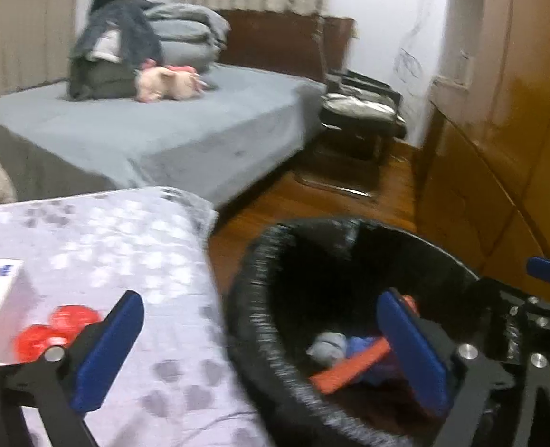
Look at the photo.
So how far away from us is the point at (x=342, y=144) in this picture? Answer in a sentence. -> In this image, the depth of the point at (x=342, y=144) is roughly 2.06 metres.
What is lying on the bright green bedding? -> The bedding is grey rather than bright green, and a pink and cream soft-looking item and some folded bedding or clothes are on it.
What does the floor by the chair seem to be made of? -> It seems to be made of wood.
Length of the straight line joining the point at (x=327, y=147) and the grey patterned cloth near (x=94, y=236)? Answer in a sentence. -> In the real scene, the point at (x=327, y=147) and the grey patterned cloth near (x=94, y=236) are separated by 1.99 metres, point to point.
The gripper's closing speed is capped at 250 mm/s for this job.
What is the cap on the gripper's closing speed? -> The closing speed is capped at 250 mm/s.
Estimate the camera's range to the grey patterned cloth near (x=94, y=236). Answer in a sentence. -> The range from the camera to the grey patterned cloth near (x=94, y=236) is 0.32 metres.
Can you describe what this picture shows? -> A gripper's blue-padded fingers are in front of a table with a patterned cloth and a bin with a black liner, with a bed, a chair and wooden cabinets in the room behind.
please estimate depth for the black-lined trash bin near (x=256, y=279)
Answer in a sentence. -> From the viewpoint of this photo, the black-lined trash bin near (x=256, y=279) is 0.27 metres away.
